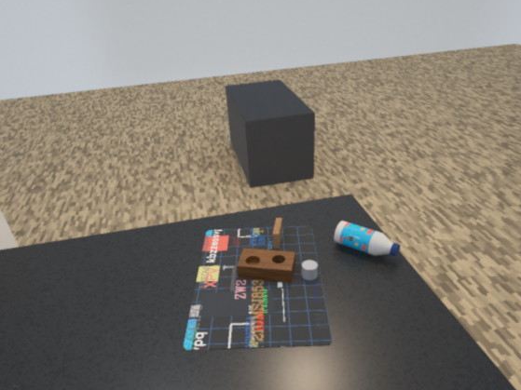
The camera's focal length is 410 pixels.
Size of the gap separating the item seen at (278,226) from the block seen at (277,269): 56mm
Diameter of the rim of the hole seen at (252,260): 33mm
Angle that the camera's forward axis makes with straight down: 61 deg
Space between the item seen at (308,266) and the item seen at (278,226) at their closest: 105mm
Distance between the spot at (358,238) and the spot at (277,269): 216mm
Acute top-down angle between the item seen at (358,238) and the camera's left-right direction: 36 deg
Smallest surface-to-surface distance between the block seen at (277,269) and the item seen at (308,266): 18mm
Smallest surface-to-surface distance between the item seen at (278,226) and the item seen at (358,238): 132mm
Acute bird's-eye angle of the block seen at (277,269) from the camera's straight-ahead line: 77 deg
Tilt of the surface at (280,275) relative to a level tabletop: 90 deg
